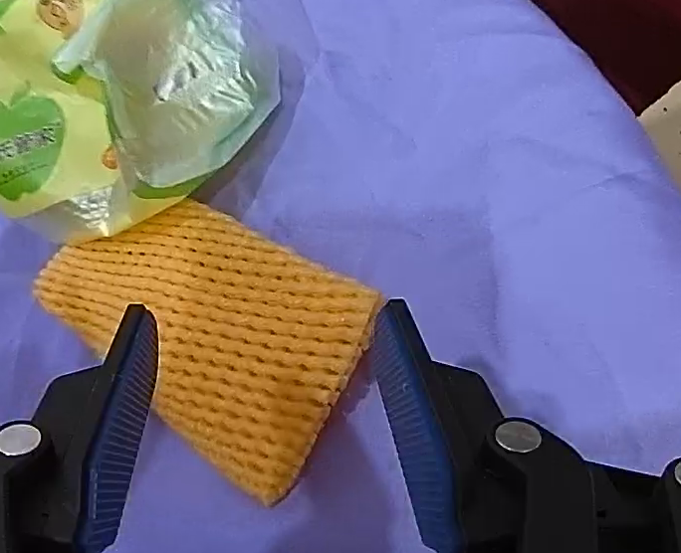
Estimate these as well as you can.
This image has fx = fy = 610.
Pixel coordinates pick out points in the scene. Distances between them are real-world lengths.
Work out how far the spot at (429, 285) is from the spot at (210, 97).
0.098 m.
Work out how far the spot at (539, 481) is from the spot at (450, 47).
0.181 m.
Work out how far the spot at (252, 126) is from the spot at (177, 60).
0.036 m.
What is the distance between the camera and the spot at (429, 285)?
0.182 m.
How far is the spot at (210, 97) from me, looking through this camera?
0.204 m.
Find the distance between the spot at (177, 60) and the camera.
0.197 m.
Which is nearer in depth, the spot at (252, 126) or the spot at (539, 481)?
The spot at (539, 481).
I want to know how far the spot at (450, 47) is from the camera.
0.218 m.
